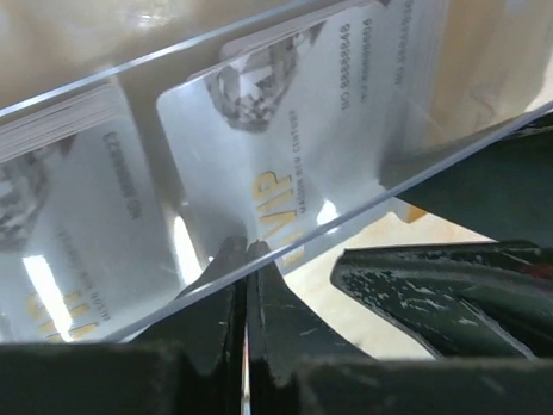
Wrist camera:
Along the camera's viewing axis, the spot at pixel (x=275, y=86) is 122 mm out.
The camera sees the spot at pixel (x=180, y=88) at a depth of 112 mm.
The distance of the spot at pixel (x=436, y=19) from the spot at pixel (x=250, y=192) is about 67 mm.
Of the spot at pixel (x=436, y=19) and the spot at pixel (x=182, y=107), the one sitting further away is the spot at pixel (x=436, y=19).
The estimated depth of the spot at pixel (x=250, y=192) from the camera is 137 mm.
